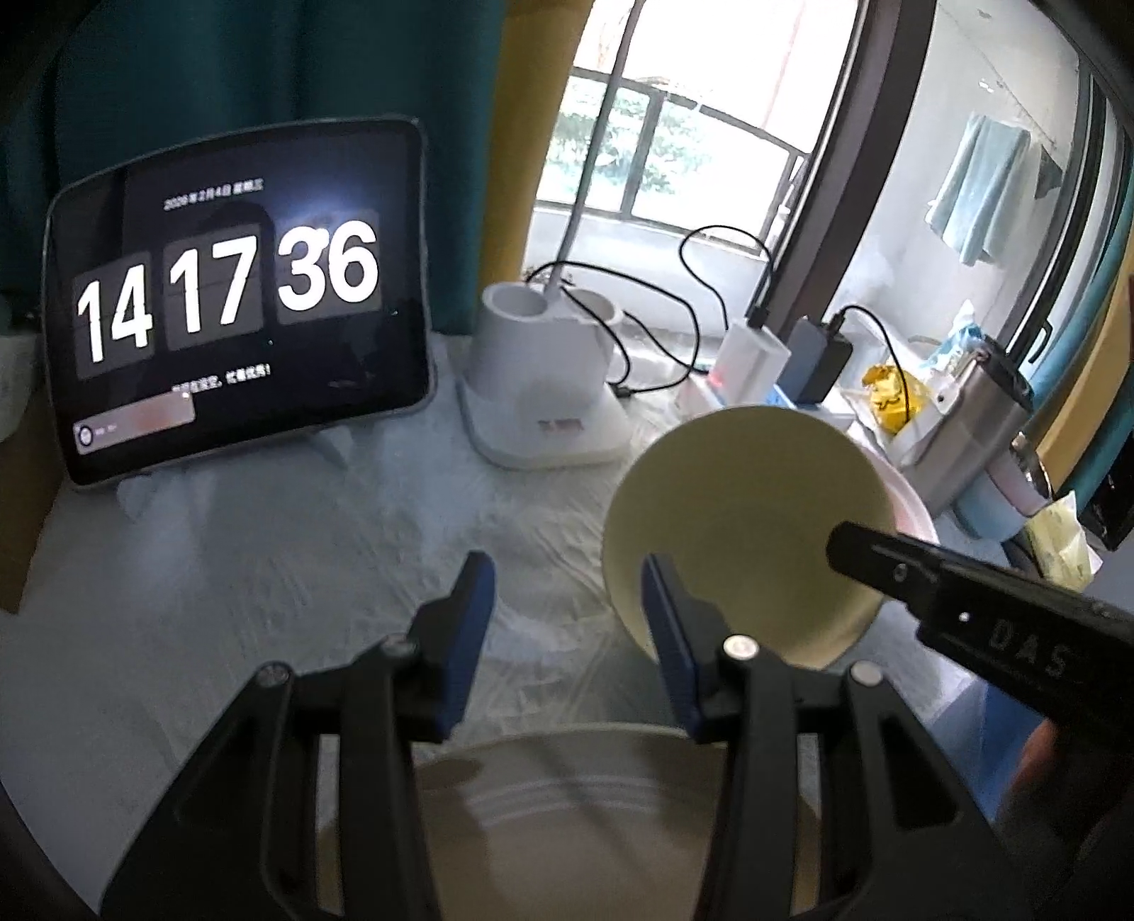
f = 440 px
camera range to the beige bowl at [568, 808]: 11cm
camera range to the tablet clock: 17cm
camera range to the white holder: 25cm
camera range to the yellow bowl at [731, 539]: 18cm
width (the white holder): 9cm
